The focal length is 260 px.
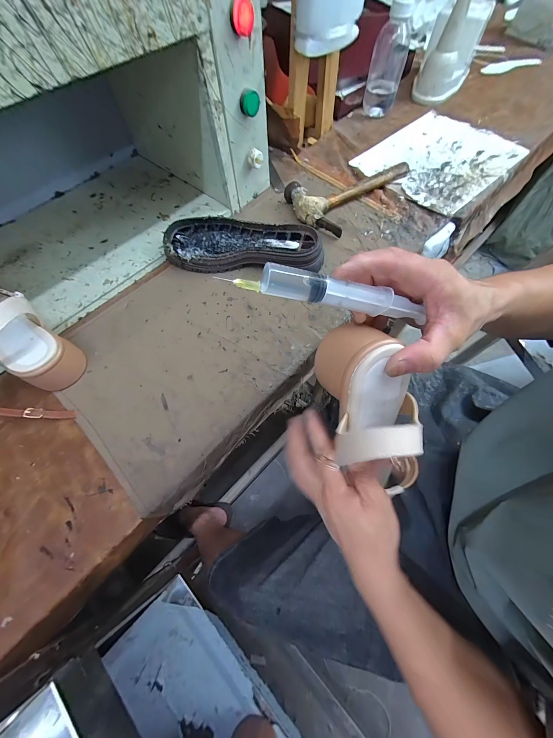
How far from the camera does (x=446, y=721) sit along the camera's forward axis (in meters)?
0.207

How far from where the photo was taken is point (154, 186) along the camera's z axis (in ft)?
1.689

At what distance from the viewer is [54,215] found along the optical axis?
48.8 cm

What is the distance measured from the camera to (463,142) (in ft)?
1.754

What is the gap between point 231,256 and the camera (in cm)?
40.7

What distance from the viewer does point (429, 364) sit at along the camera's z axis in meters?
0.185

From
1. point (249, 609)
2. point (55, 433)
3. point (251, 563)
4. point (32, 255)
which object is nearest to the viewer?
point (55, 433)

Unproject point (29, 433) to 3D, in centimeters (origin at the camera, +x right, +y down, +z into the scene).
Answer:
(-31.0, 8.0, 32.4)

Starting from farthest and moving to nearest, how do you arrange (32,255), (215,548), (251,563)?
(215,548)
(32,255)
(251,563)

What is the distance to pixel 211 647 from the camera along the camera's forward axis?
16.62 inches

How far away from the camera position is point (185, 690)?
1.324ft

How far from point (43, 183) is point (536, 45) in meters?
1.275

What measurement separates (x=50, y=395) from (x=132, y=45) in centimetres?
40.4

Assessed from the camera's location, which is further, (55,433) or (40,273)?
(40,273)

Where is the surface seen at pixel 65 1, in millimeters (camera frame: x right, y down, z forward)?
(-180, -313, 220)

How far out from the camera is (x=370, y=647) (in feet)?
1.074

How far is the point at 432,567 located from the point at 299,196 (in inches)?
23.64

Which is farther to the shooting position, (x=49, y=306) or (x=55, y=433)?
(x=49, y=306)

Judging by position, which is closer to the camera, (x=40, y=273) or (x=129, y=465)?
(x=129, y=465)

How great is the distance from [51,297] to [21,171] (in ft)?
0.944

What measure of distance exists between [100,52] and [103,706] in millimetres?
597

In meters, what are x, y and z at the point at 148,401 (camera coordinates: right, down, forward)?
(-0.168, 0.043, 0.339)

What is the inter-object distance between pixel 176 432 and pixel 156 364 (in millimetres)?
103
